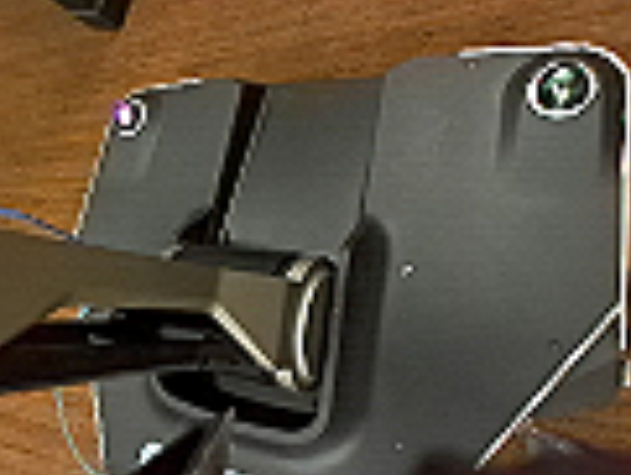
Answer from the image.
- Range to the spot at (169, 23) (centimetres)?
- I'd estimate 90.1 cm.
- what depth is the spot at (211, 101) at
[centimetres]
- 61.5 cm from the camera.
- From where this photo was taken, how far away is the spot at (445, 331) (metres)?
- Estimated at 0.417 m.
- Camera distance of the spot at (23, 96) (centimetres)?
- I'd say 103.5 cm.
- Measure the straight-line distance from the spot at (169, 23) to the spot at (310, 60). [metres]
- Close to 0.373 m.
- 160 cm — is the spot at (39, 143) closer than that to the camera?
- yes
